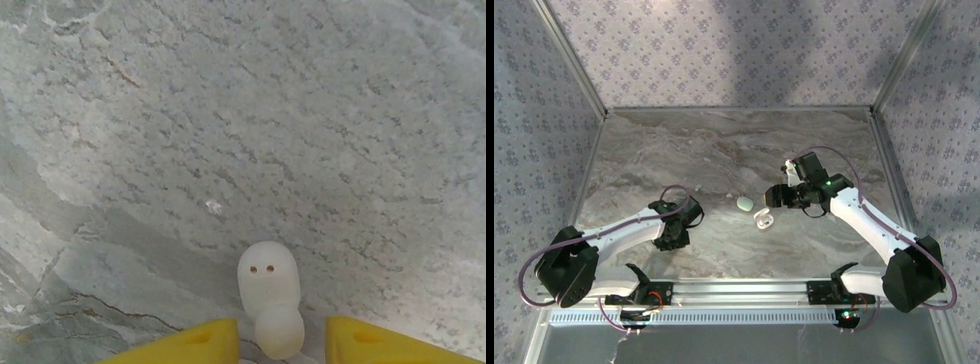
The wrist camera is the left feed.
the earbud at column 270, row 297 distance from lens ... 9.6cm
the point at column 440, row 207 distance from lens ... 9.4cm
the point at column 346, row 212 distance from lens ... 9.9cm
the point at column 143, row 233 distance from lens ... 11.4cm
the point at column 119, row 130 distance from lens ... 10.6cm
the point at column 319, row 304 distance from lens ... 10.9cm
